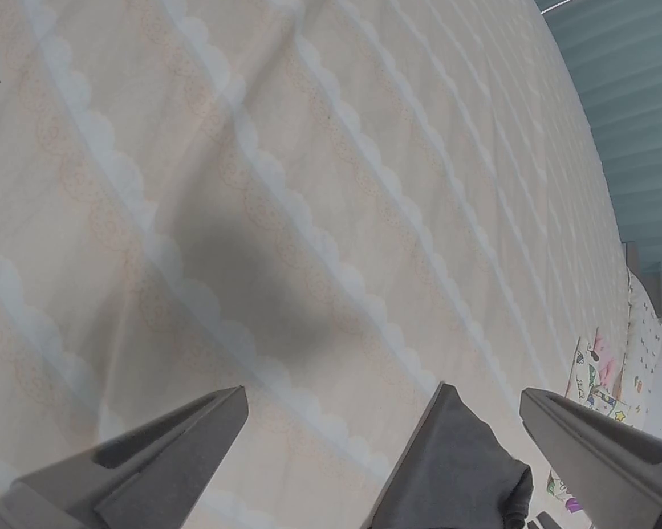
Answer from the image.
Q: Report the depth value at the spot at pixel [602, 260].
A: 63.9 cm
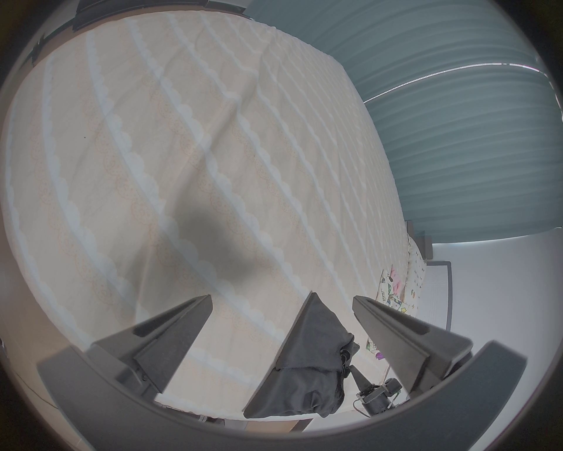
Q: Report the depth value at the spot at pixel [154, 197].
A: 11.3 cm
